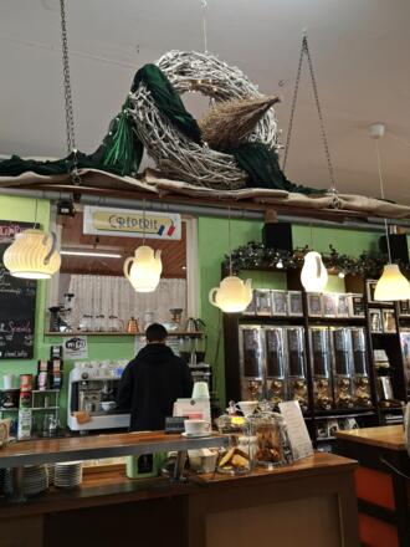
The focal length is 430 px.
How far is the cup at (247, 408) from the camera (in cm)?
235.0
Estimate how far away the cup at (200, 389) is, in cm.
220.0
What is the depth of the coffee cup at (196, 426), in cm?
212.0
